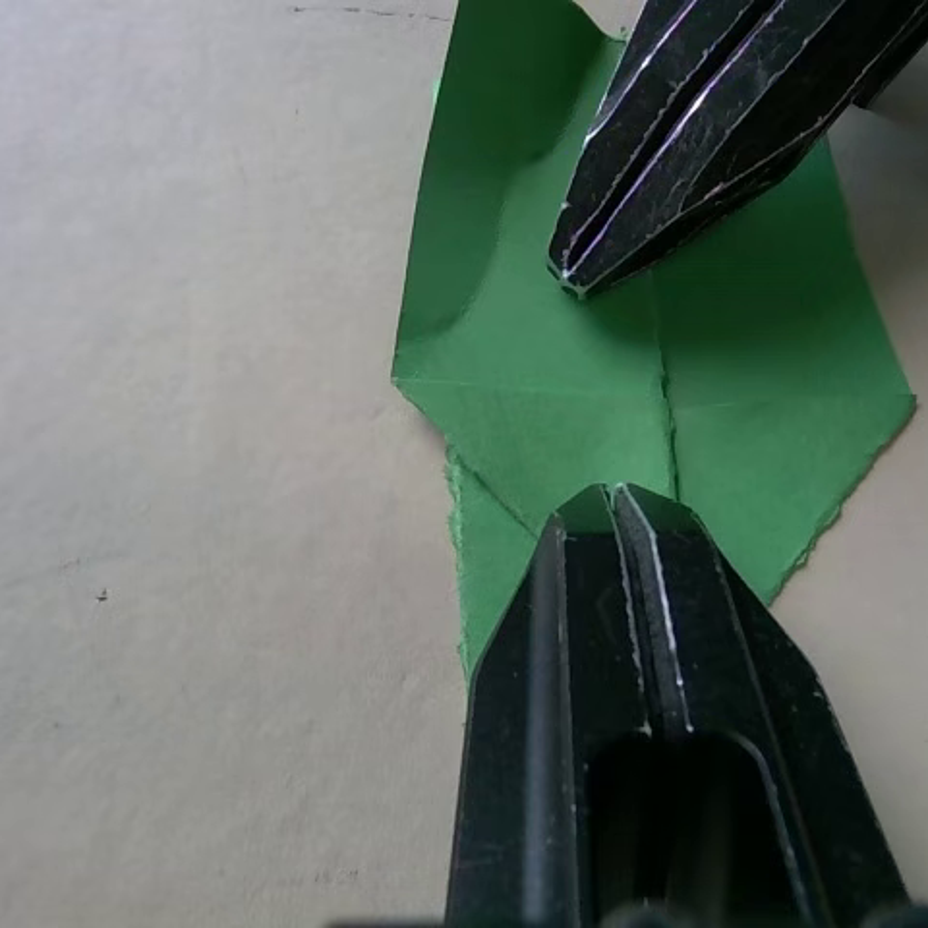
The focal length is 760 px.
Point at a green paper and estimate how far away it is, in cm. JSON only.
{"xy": [731, 381], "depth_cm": 11.3}
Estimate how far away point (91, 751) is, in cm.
8.9
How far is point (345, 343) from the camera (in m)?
0.114
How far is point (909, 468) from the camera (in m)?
0.108
